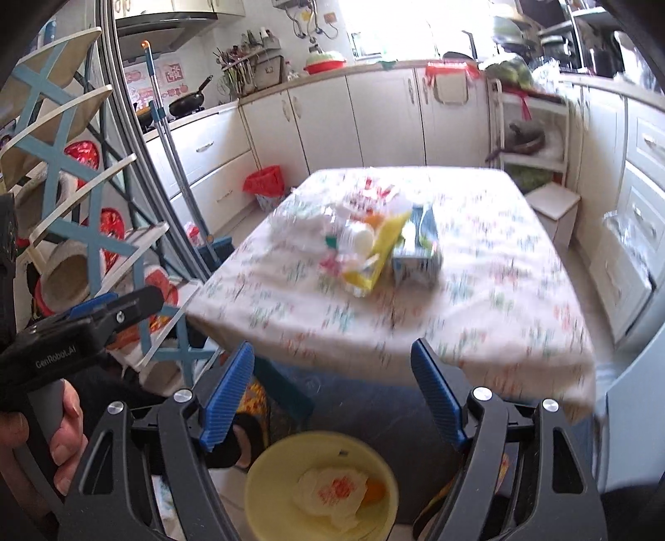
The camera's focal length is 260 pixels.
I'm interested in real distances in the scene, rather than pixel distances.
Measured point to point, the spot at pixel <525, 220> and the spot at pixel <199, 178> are 1470 mm apart.
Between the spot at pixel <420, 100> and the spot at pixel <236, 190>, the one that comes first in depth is the spot at pixel <420, 100>.
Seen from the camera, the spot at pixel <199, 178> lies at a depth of 1222 mm.
